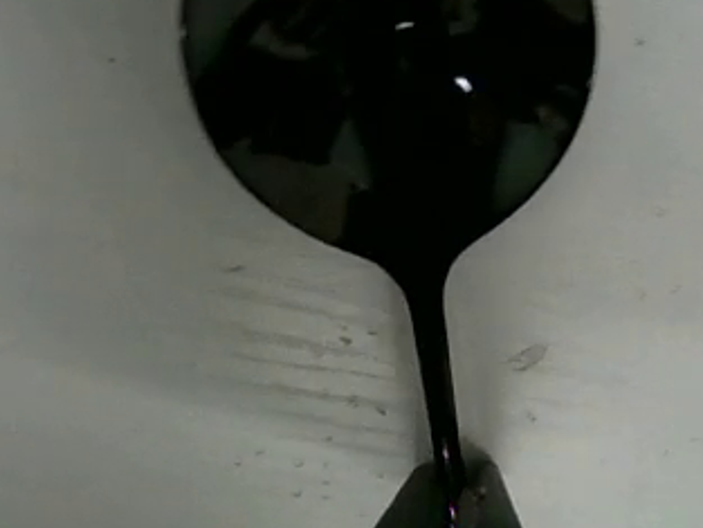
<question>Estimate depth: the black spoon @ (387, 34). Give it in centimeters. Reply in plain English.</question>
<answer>I'd say 9.5 cm.</answer>
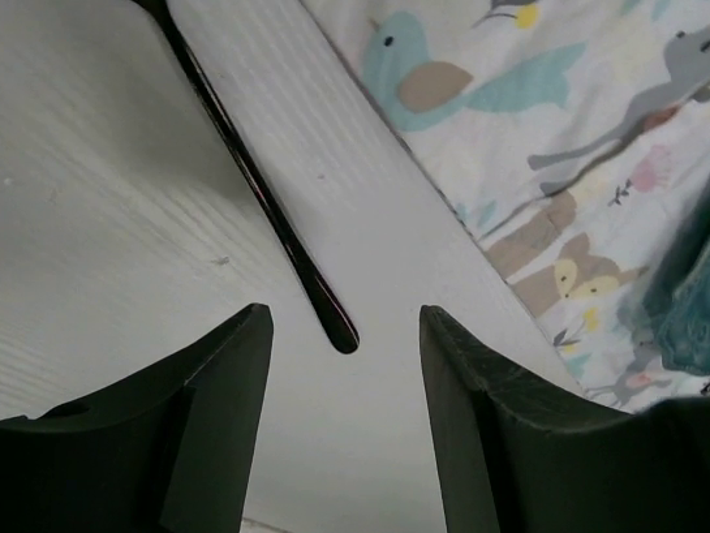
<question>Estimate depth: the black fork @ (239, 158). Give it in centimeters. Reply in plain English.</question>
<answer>I'd say 15.0 cm.</answer>
